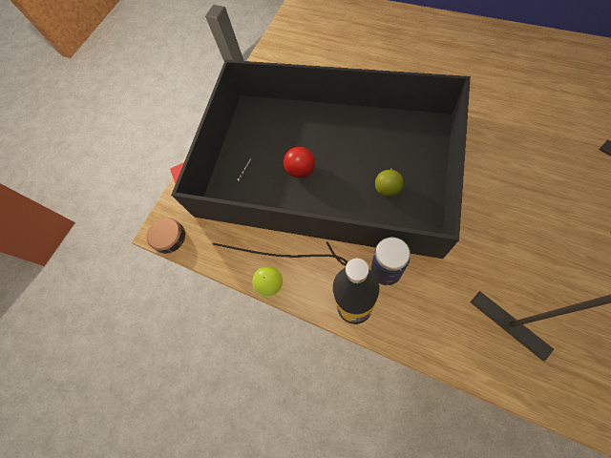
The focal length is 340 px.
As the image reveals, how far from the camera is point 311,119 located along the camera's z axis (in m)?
0.92

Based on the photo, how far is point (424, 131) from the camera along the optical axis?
2.833ft

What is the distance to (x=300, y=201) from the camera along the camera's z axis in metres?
0.83

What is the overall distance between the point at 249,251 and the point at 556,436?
1206 mm

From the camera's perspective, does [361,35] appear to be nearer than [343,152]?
No

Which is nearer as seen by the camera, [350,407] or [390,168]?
[390,168]

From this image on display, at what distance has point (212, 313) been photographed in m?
1.43

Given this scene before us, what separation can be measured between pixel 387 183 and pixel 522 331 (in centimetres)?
39.6

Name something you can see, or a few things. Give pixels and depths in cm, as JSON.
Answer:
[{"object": "jar", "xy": [390, 260], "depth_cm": 61.8}, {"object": "can", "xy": [166, 235], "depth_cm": 80.6}, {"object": "bottle", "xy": [355, 292], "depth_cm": 50.5}]

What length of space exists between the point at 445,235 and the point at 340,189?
11.20 inches

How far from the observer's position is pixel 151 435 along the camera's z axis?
1282mm

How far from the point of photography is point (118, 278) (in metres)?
1.54

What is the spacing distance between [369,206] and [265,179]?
27.2 centimetres

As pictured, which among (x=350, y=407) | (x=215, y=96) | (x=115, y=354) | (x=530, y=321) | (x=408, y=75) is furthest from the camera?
(x=115, y=354)

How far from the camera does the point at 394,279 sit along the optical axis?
2.224ft

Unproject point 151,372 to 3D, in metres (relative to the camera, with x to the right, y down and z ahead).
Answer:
(-0.622, 0.580, 1.369)

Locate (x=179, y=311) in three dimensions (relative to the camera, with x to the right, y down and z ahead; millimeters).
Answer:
(-541, 353, 1450)

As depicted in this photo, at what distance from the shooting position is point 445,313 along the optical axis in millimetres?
698
